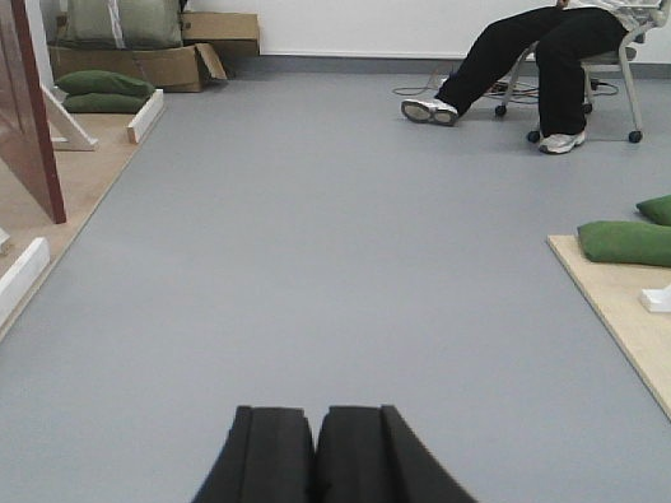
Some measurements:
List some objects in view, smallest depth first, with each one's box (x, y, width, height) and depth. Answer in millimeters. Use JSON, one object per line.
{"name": "green sandbag", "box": [55, 70, 100, 28], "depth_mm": 3152}
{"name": "green sandbag", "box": [64, 93, 84, 20], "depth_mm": 3172}
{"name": "gray-green bag", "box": [59, 0, 123, 50], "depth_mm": 3414}
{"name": "cardboard box", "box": [50, 43, 177, 49], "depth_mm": 3564}
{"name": "cardboard box", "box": [181, 11, 79, 48], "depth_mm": 3716}

